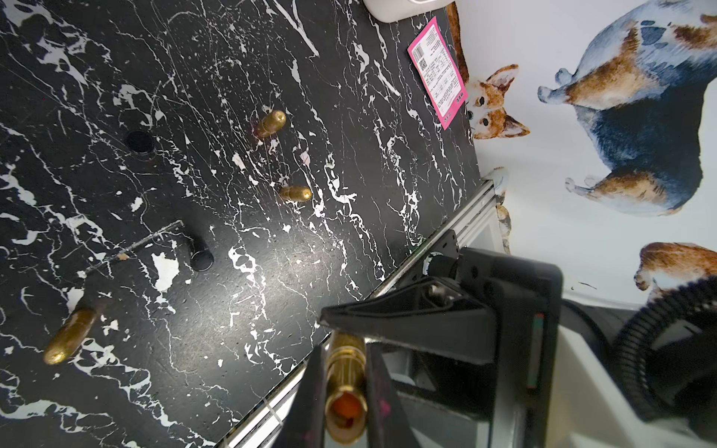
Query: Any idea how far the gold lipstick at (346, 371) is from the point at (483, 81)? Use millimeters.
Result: 671
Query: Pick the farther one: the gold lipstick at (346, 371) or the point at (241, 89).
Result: point at (241, 89)
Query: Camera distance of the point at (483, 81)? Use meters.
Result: 0.571
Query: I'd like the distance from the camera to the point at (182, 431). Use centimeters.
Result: 30.7
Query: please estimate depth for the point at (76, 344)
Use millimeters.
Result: 207
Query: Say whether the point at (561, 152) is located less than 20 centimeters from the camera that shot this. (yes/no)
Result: No.
